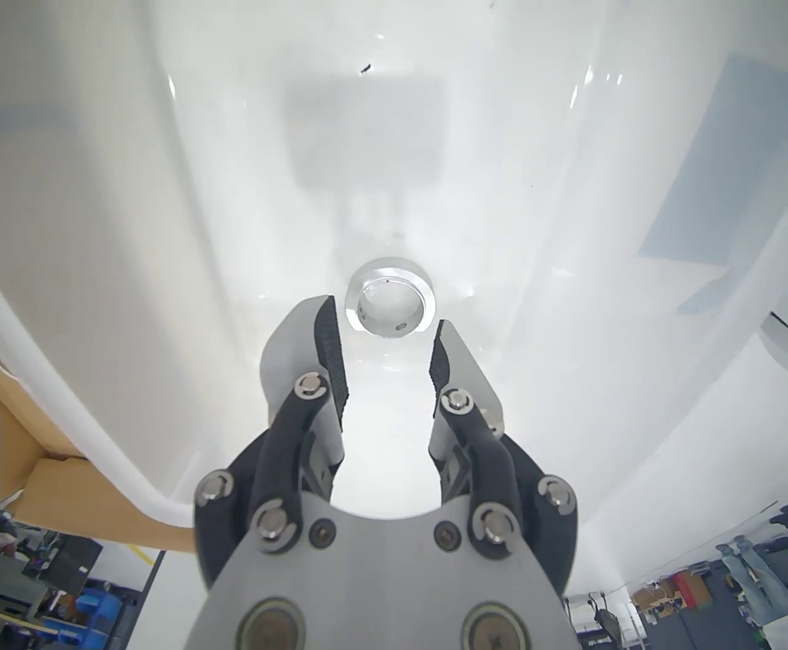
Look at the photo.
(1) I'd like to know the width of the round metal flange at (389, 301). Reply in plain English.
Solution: 4.8 cm or so.
